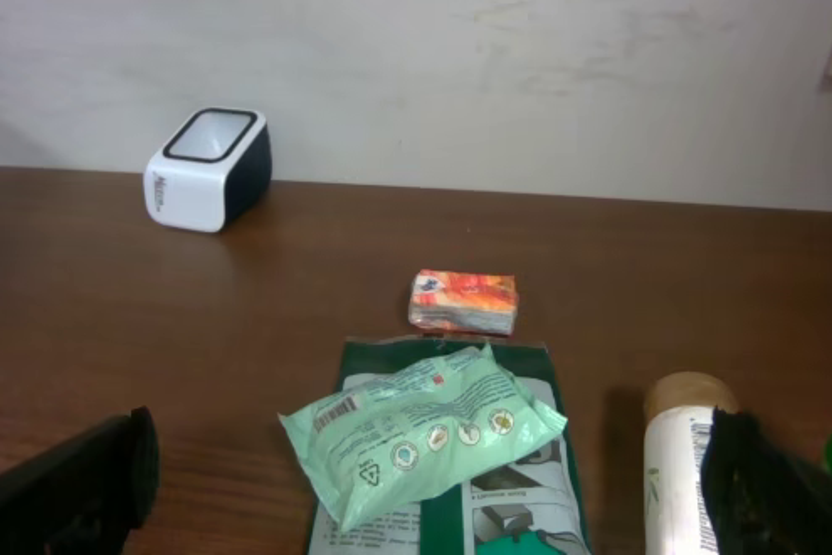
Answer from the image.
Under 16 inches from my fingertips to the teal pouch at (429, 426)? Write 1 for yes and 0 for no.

1

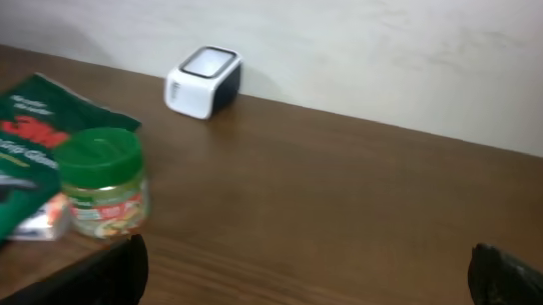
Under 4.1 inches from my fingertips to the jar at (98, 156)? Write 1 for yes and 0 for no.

0

